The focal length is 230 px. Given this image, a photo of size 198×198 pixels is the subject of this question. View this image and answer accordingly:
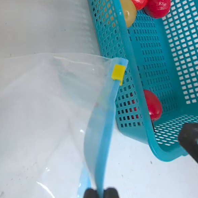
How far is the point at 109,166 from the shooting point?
1.278 ft

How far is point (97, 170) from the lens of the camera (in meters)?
0.093

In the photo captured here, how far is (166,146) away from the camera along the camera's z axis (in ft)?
1.098

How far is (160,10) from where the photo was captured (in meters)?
0.474

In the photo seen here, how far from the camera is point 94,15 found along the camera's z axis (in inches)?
16.03

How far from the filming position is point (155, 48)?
50.9cm

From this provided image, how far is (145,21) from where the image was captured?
0.505 m

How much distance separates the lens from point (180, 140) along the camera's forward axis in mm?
179

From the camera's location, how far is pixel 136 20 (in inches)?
19.22
